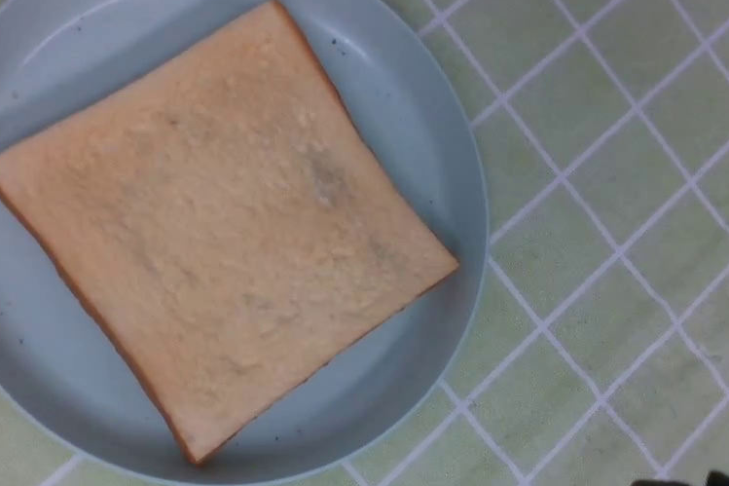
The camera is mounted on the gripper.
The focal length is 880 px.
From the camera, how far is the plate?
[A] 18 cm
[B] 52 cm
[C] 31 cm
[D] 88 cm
C
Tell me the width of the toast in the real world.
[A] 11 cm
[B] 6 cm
A
